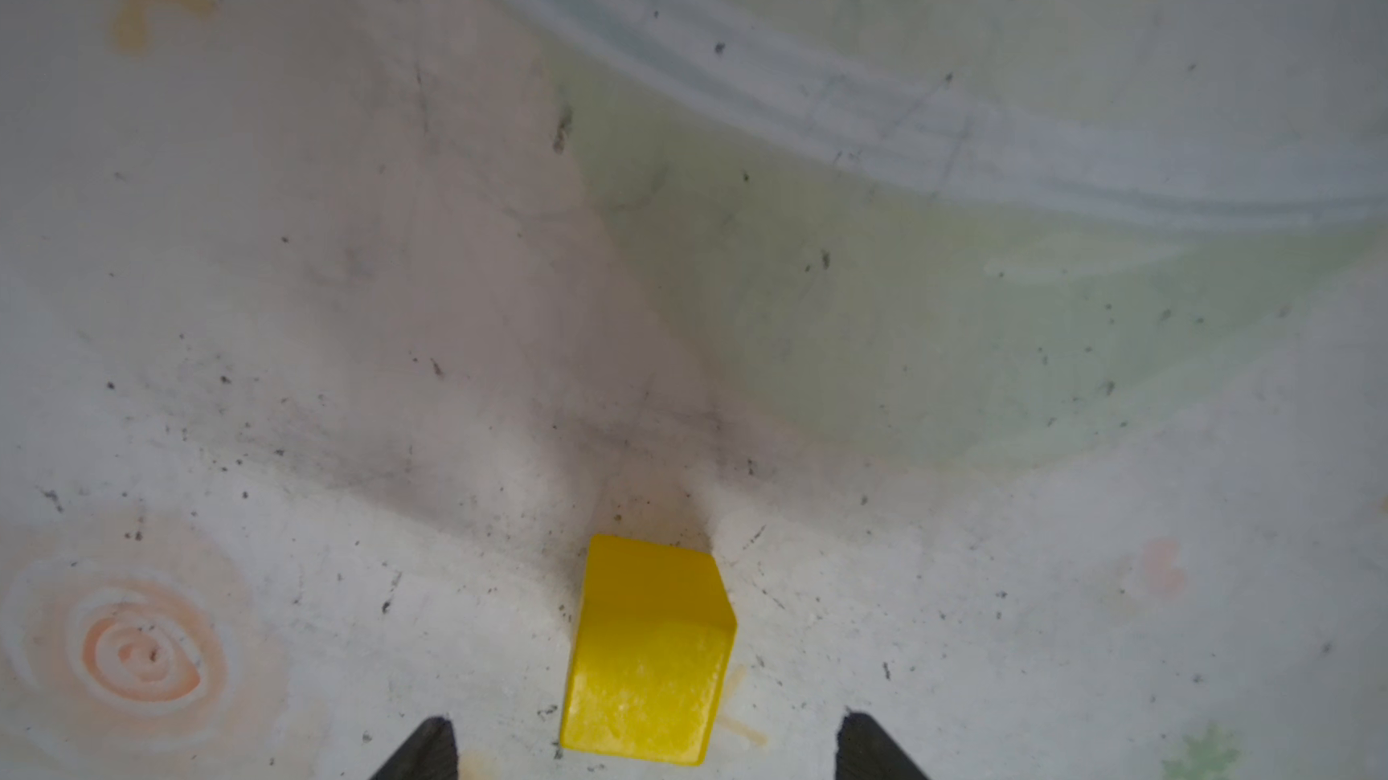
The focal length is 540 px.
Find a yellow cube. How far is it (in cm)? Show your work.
Pixel: (656, 618)
Endpoints: (575, 640), (726, 664)
Apparent size = √((726 - 575)² + (664 - 640)²) = 153 px
Real size ≈ 2.9 cm
Distance from the camera = focal length · real size / apparent size = 540 · 2.9 / 153 = 10.2 cm
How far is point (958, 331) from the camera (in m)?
0.121
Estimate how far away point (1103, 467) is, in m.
0.130
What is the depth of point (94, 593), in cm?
12.6
